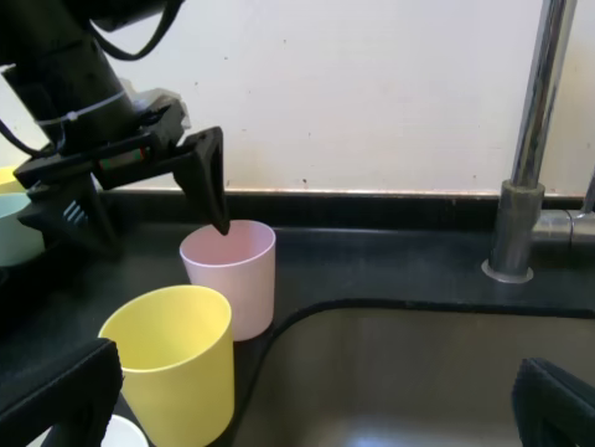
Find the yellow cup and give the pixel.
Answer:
(171, 361)

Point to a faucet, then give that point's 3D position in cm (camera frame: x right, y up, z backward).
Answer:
[536,138], at (21.0, 7.5, -34.7)

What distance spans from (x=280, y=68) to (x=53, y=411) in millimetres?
431

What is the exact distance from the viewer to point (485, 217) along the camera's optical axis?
463 millimetres

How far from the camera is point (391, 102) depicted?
1.460 feet

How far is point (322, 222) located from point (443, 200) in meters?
0.145

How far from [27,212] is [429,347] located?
0.336 metres

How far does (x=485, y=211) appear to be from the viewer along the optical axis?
1.508ft

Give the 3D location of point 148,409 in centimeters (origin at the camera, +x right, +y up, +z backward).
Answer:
(-8.1, -10.1, -22.2)

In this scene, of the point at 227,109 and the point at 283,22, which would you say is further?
the point at 227,109

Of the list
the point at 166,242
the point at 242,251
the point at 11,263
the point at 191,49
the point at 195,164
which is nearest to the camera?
the point at 195,164

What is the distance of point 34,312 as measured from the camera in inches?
15.90

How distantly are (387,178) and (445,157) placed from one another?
7.0cm

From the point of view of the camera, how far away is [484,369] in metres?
0.349

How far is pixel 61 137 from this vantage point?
0.814ft

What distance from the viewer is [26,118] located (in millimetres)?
536

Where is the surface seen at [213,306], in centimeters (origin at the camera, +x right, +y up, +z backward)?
(-5.3, -5.3, -26.2)

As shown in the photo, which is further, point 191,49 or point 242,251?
point 191,49

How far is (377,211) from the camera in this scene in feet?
1.593
